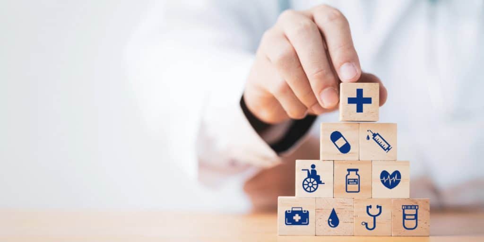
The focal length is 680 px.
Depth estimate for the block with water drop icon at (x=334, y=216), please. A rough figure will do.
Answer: 54cm.
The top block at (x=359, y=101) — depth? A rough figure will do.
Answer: 53cm.
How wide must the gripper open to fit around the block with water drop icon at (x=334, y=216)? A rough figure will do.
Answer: 3cm.
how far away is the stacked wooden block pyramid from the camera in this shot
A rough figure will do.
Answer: 54cm.
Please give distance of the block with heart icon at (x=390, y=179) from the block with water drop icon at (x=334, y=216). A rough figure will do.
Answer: 5cm.
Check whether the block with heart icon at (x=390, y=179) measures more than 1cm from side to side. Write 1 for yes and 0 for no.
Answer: 1
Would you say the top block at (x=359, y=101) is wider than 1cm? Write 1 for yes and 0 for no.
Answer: 1
